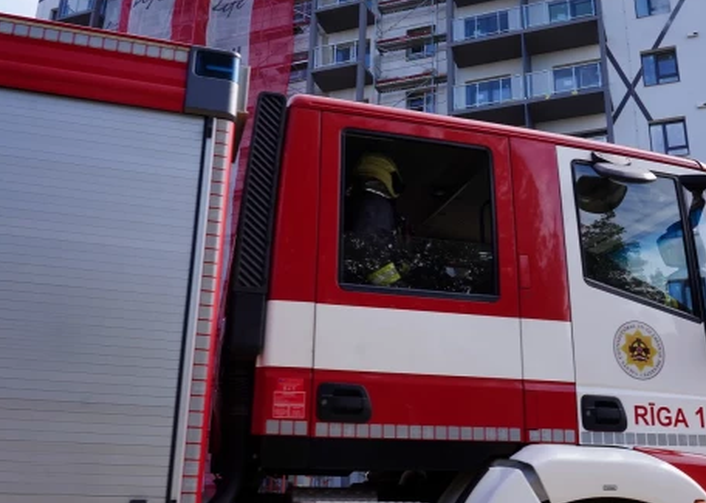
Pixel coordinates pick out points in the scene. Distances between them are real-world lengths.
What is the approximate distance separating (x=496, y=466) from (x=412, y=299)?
0.78 m

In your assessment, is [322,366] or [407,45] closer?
[322,366]

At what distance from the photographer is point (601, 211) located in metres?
3.64

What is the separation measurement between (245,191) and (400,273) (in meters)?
0.79

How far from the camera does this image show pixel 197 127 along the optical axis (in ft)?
10.1

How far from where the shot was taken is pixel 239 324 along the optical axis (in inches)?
120

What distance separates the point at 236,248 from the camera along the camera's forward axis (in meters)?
3.32

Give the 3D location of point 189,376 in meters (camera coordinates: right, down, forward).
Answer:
(-0.61, 0.47, 2.74)

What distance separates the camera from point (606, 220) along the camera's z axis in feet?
11.9

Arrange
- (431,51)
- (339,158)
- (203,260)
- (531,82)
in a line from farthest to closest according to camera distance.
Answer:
(431,51) > (531,82) > (339,158) > (203,260)

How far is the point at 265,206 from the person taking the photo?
3.30m

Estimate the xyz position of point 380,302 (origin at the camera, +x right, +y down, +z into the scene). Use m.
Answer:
(0.12, 0.22, 3.17)

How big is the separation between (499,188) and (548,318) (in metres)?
0.67

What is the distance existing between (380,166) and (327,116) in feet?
1.14

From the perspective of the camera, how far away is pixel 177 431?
106 inches

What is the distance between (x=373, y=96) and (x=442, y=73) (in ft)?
9.66

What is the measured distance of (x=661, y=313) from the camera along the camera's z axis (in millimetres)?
3509

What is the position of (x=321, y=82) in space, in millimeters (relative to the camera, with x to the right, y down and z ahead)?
(-1302, -6956, 30423)

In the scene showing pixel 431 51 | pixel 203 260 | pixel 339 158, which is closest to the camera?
pixel 203 260

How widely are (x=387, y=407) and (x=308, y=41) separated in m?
31.3

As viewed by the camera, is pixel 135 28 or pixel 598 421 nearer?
pixel 598 421

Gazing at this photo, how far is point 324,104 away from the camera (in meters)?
3.48

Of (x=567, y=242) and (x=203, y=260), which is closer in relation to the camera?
(x=203, y=260)
